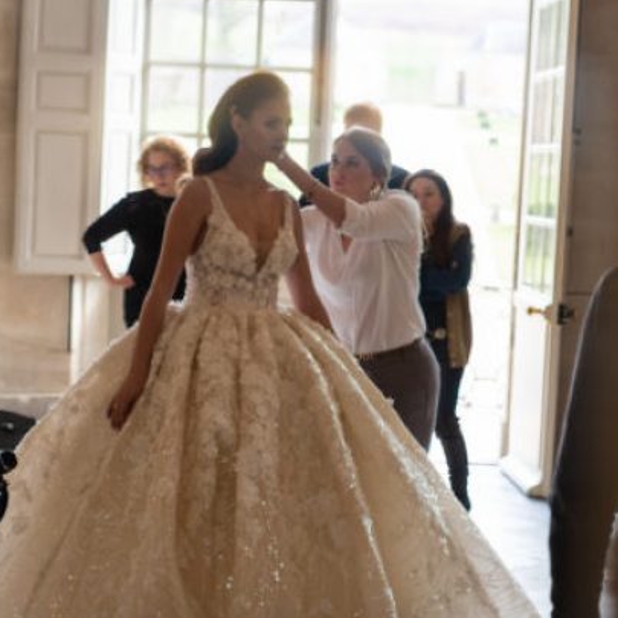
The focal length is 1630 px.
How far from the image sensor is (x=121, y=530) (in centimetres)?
355

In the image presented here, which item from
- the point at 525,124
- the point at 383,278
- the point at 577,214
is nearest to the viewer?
the point at 383,278

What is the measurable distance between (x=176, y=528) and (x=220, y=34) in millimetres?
4643

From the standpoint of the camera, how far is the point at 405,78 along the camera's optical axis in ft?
50.6

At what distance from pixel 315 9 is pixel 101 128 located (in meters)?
1.18

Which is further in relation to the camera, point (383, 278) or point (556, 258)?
point (556, 258)

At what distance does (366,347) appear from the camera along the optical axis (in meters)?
4.50

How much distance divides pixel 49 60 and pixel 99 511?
4207 millimetres

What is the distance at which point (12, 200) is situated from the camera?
7508 mm

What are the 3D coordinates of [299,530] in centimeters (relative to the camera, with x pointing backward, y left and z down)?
(-353, 2, 48)

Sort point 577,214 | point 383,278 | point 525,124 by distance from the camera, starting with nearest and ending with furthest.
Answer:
1. point 383,278
2. point 577,214
3. point 525,124

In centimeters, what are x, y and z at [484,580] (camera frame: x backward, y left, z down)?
(-382, -41, 64)

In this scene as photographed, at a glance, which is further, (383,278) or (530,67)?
(530,67)

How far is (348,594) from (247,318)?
2.35 ft

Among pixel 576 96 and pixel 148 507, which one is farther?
pixel 576 96

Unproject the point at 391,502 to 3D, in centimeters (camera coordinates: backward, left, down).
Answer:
(-369, -19, 44)

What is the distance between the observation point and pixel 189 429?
360 centimetres

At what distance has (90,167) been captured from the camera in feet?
24.5

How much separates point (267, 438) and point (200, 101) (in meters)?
4.44

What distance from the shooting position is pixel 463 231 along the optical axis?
5932mm

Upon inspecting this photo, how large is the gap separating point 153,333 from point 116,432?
0.79 feet

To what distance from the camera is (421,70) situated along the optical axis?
15495 millimetres

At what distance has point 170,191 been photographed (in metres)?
5.85
